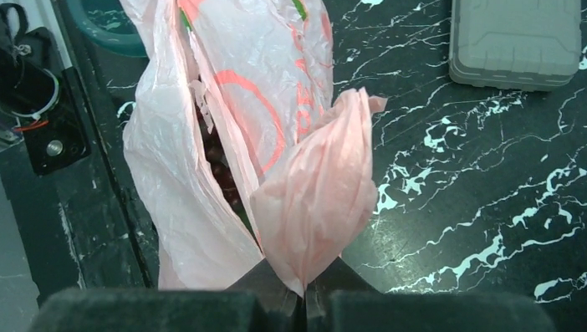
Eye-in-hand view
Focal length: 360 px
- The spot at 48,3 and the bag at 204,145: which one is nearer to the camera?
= bag at 204,145
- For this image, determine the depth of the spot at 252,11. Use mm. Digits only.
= 241
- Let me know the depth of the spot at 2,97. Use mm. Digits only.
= 401
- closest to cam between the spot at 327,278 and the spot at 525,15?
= spot at 327,278
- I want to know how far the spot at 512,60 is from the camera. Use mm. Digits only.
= 354
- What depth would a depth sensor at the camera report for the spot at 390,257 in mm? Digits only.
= 366
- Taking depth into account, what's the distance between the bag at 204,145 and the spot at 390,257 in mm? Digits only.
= 233
